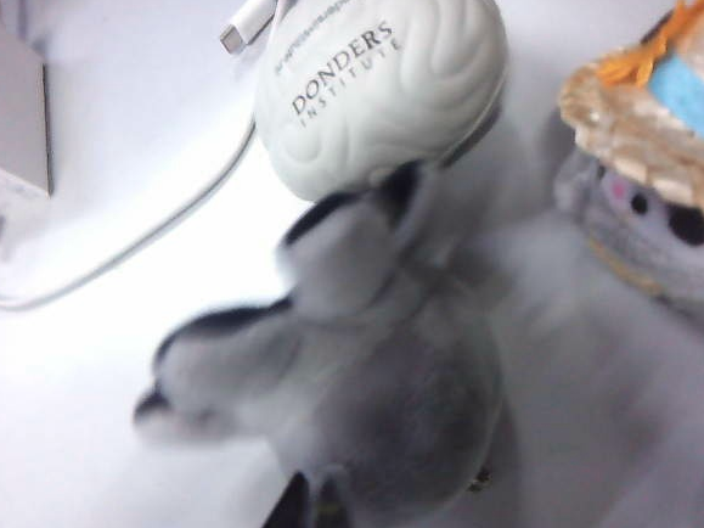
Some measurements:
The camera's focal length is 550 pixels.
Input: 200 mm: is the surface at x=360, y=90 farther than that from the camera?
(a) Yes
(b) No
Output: (b) No
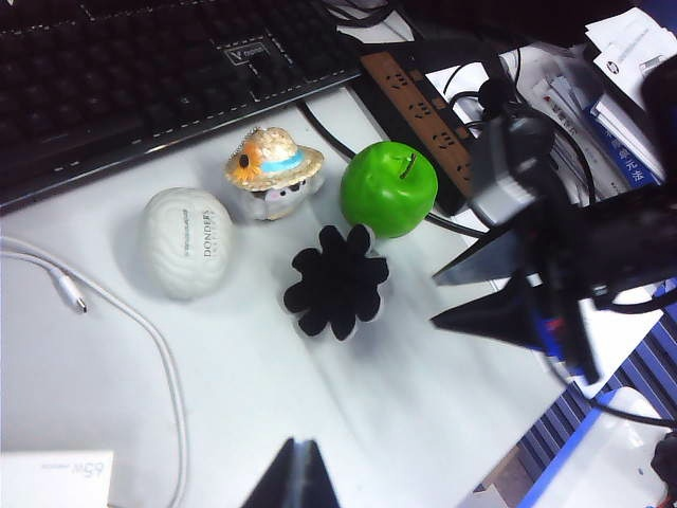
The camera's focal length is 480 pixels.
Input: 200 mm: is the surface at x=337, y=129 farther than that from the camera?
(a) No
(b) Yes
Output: (b) Yes
